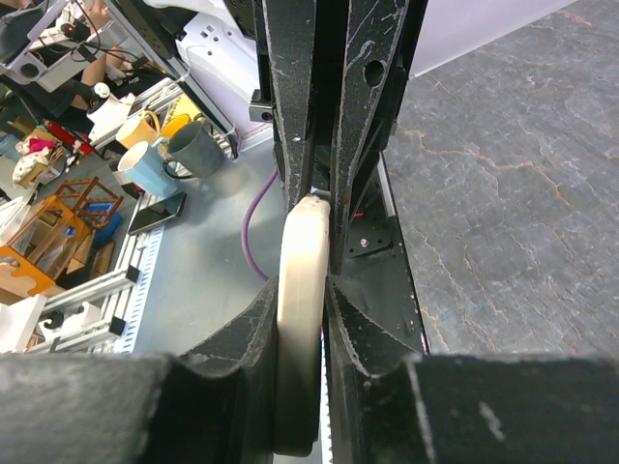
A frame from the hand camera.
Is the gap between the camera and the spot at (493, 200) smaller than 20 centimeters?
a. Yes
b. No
b
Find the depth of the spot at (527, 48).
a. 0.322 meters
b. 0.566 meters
b
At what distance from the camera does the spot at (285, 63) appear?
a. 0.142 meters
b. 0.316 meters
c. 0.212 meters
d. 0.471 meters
a
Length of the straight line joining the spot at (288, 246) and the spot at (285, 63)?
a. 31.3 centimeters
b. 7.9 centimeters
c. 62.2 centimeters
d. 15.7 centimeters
b
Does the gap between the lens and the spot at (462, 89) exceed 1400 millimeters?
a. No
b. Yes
a
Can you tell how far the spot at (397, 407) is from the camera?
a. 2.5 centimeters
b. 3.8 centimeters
b
